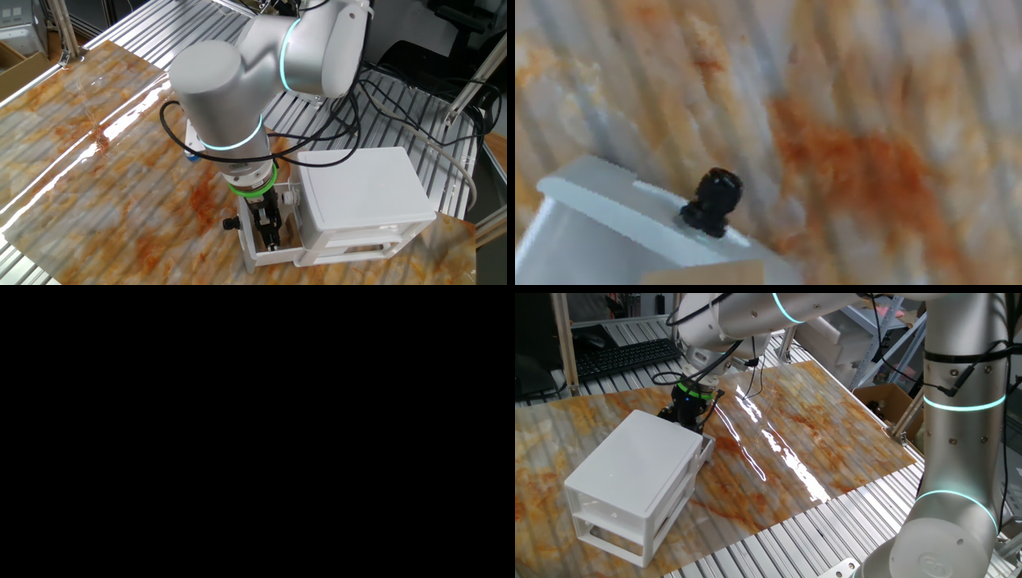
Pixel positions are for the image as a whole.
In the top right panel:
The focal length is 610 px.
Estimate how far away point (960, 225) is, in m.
0.425
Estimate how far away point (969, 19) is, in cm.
38.9
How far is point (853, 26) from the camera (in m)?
0.392
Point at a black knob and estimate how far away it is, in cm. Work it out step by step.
Pixel: (712, 198)
Edges: (698, 229), (725, 170)
Apparent size = sqrt((725 - 698)**2 + (229 - 170)**2) = 65 px
Physical size ~ 3.6 cm
Depth = focal length * physical size / apparent size = 610 * 3.6 / 65 = 33.8 cm
